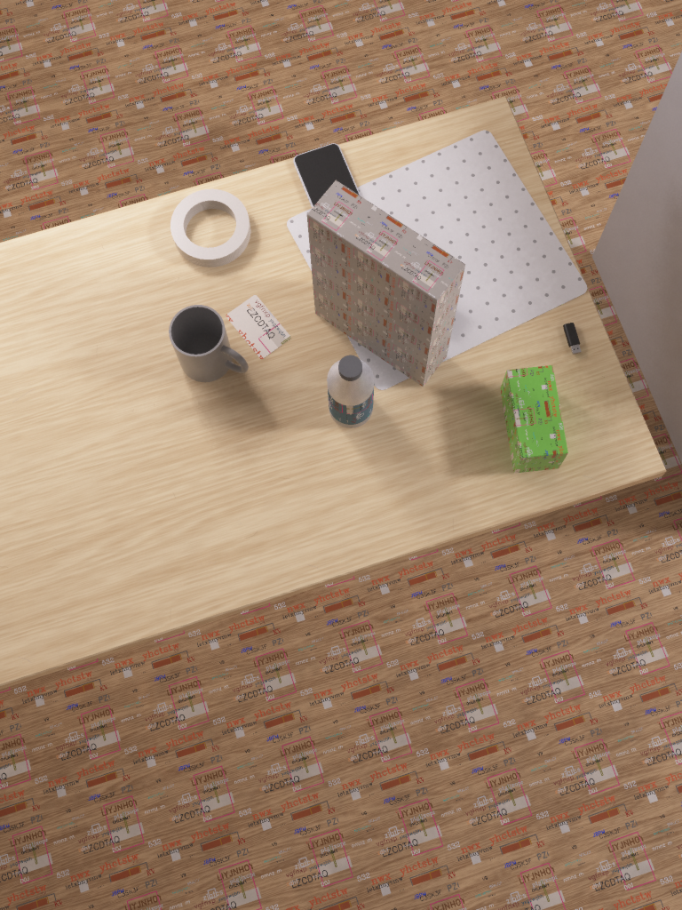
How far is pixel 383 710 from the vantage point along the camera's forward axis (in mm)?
2122

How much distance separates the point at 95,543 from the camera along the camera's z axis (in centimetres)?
148.0

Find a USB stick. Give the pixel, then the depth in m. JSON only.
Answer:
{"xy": [572, 338], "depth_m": 1.546}

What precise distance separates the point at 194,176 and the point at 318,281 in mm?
1123

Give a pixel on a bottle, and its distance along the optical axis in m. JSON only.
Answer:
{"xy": [350, 392], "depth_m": 1.410}

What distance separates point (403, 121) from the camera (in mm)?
2502

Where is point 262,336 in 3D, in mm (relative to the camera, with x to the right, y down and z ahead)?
(-111, -167, 1563)

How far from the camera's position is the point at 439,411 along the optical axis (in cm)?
152.8

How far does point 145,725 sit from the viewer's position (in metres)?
2.119

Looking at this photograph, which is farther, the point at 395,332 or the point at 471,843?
the point at 471,843

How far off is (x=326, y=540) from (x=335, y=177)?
54.3 centimetres

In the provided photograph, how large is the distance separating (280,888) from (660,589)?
92.2 centimetres

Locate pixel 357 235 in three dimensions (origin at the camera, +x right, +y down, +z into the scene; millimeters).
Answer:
(19, -256, 1294)

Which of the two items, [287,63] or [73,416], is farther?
[287,63]

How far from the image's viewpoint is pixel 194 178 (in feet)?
8.092

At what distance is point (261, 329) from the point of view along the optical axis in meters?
1.566

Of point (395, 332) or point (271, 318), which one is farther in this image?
point (271, 318)

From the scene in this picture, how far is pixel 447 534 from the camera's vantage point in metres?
1.477

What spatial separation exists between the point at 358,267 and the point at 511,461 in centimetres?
35.9
